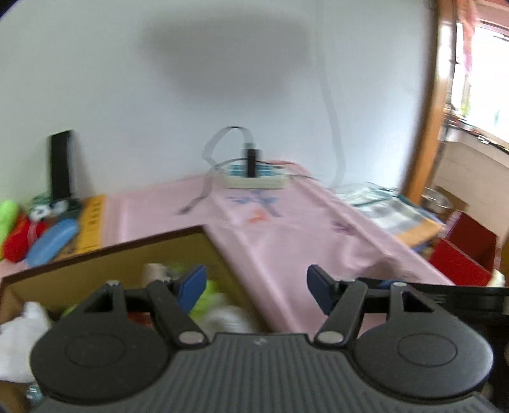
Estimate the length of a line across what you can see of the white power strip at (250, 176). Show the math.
Real span: about 16.7 cm
Opposite edges: (222, 176), (287, 177)
Span in pixels = sqrt((287 - 222)^2 + (177 - 176)^2) = 65 px
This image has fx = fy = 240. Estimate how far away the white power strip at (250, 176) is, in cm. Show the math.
Distance from the camera = focal length * real span / span in pixels = 240 * 16.7 / 65 = 61.7 cm
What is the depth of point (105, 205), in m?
0.497
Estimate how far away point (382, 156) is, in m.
1.056
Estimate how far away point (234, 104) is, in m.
0.597
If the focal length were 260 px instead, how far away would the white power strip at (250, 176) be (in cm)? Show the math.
Distance from the camera = focal length * real span / span in pixels = 260 * 16.7 / 65 = 66.8 cm
